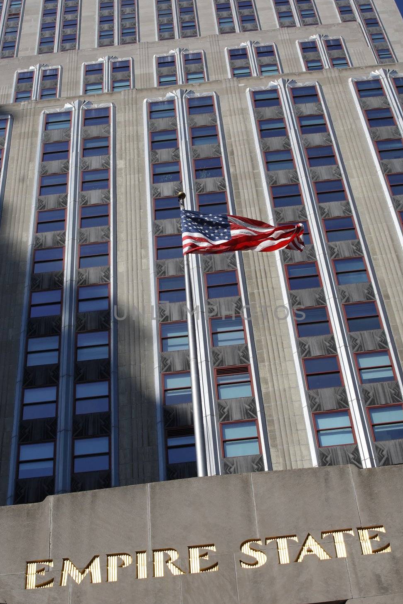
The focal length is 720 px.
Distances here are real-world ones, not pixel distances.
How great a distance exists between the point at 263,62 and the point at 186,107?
2245 centimetres

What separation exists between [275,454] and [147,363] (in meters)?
9.25

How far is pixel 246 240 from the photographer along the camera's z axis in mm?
28062

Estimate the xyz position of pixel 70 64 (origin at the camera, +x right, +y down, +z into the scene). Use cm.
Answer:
(-1401, -2537, 7762)

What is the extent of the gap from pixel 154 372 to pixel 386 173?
21.7 metres

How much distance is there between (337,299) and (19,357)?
63.2ft

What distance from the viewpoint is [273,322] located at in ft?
141

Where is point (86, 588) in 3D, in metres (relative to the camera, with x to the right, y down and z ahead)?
(-3.52, 8.78, 22.12)

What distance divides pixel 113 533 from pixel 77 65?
211 feet

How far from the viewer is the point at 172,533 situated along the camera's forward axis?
23017 millimetres

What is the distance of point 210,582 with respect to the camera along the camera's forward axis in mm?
22164

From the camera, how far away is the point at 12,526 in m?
23.2

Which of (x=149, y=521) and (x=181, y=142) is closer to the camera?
(x=149, y=521)

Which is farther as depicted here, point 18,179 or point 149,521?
point 18,179

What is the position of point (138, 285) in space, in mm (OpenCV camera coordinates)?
(-3961, -1044, 45646)

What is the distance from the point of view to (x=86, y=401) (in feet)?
135

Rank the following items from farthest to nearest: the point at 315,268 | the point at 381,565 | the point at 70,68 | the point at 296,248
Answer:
1. the point at 70,68
2. the point at 315,268
3. the point at 296,248
4. the point at 381,565

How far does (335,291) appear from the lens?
44.0 metres

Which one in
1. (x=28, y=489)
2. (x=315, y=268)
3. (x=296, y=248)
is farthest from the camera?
(x=315, y=268)

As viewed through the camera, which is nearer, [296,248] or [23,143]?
[296,248]

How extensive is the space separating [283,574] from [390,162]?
35.2 meters

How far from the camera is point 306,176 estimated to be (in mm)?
50012

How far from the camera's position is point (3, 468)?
38681mm
